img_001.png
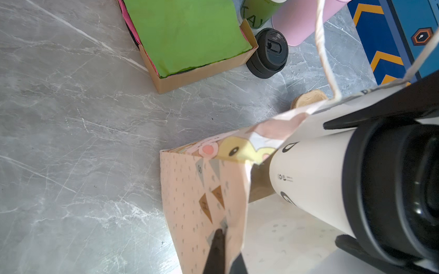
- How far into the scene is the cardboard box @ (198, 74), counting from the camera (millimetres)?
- 329 millimetres.
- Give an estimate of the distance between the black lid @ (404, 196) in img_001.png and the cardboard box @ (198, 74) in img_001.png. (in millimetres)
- 309 millimetres.
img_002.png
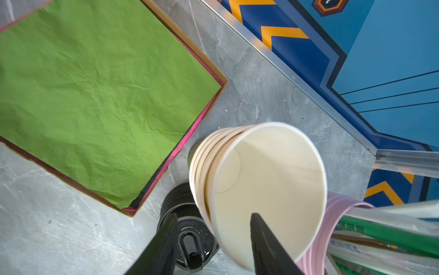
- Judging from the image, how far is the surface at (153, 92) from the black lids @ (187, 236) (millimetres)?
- 175 millimetres.
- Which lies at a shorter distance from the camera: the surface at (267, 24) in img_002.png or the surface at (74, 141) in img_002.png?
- The surface at (74, 141) in img_002.png.
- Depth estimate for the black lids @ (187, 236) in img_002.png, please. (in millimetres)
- 193 millimetres.
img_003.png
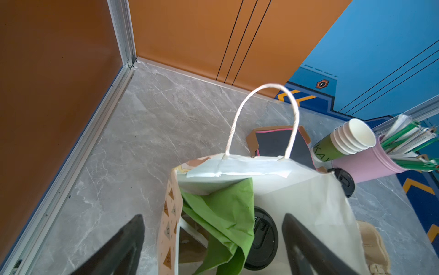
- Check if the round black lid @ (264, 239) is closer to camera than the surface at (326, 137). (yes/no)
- Yes.
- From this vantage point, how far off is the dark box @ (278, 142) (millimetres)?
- 490 millimetres.
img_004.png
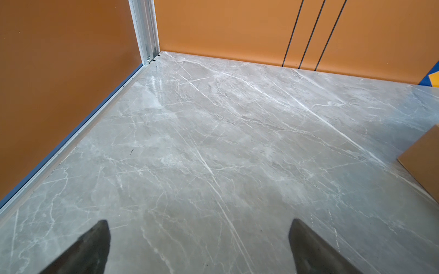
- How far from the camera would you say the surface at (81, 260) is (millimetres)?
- 67 millimetres.
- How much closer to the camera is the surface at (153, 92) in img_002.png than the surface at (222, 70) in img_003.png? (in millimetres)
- 416 millimetres.
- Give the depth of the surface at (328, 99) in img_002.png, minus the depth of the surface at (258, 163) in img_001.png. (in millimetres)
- 318 millimetres.
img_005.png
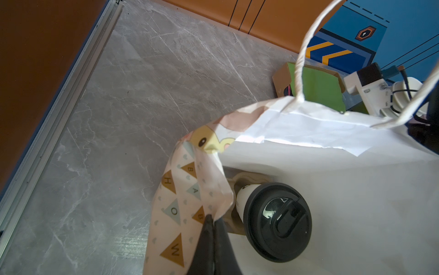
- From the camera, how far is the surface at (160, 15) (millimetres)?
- 424 millimetres.
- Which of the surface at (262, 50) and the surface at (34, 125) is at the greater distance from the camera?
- The surface at (262, 50).
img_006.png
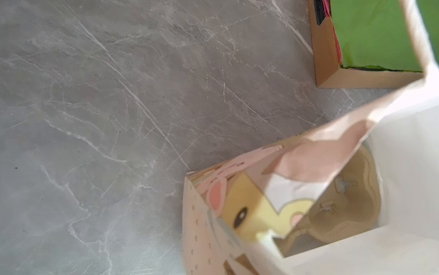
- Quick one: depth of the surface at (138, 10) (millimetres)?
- 344 millimetres.
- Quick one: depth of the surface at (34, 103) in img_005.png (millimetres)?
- 293 millimetres.
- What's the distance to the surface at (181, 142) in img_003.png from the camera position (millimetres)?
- 452 millimetres.
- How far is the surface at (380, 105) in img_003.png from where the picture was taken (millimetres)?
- 680 millimetres.
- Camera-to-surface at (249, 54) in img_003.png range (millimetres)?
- 551 millimetres.
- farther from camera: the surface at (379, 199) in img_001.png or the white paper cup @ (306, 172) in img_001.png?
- The white paper cup @ (306, 172) in img_001.png.
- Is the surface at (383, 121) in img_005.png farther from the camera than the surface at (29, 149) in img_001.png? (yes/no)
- No.
